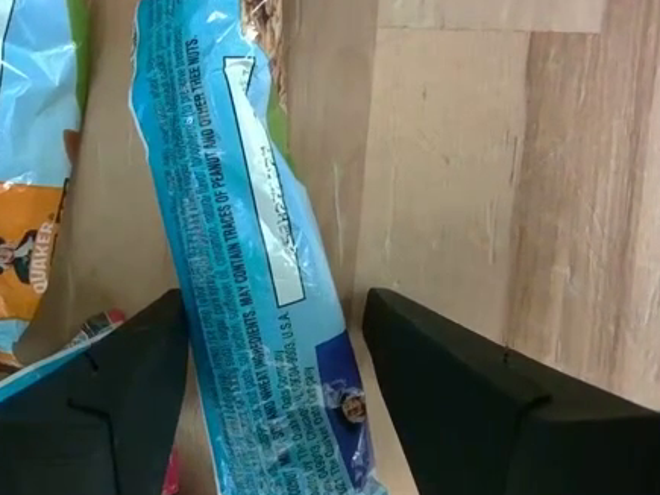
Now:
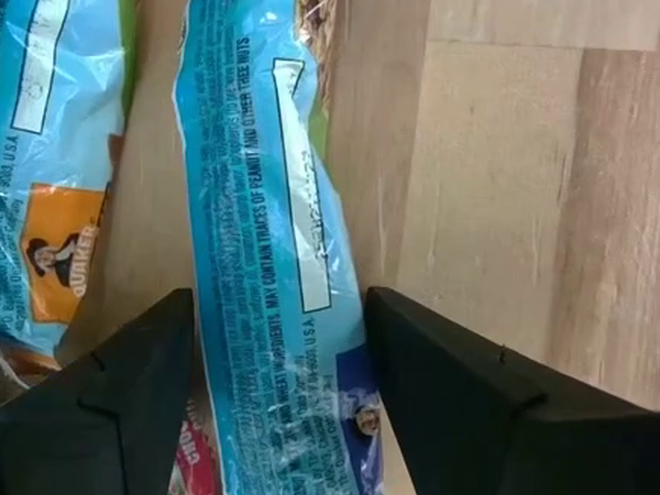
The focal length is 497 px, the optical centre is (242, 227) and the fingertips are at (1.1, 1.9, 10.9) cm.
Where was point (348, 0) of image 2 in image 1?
out of view
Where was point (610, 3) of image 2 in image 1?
out of view
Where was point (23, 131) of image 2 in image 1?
out of view
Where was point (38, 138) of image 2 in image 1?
out of view
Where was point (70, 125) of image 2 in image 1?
[22, 121]
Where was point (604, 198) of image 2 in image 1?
[556, 179]
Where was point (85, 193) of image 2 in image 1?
[42, 190]
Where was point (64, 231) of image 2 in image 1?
[21, 228]
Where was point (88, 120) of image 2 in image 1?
[42, 116]
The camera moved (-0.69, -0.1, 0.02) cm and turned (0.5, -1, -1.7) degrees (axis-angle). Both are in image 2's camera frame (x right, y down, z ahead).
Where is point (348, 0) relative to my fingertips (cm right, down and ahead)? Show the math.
Match in image 1: out of view, so can't triangulate
Estimated depth ~ 9.9 cm
Right of the camera = (x - centre x) * depth / focal length = (348 - 242) * 9.9 / 497 = 2.1 cm
Down from the camera = (y - centre y) * depth / focal length = (0 - 227) * 9.9 / 497 = -4.5 cm
Offset = (right, down, depth) - fingertips = (2.1, -4.5, 9.9) - (1.1, 1.9, 10.9) = (1.0, -6.4, -1.0) cm
Would closing now pinch that exact spot? no
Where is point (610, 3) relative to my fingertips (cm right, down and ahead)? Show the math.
Match in image 1: out of view, so can't triangulate
Estimated depth ~ 9.2 cm
Right of the camera = (x - centre x) * depth / focal length = (610 - 242) * 9.2 / 497 = 6.8 cm
Down from the camera = (y - centre y) * depth / focal length = (3 - 227) * 9.2 / 497 = -4.1 cm
Offset = (right, down, depth) - fingertips = (6.8, -4.1, 9.2) - (1.1, 1.9, 10.9) = (5.7, -6.0, -1.7) cm
Would closing now pinch that exact spot? no
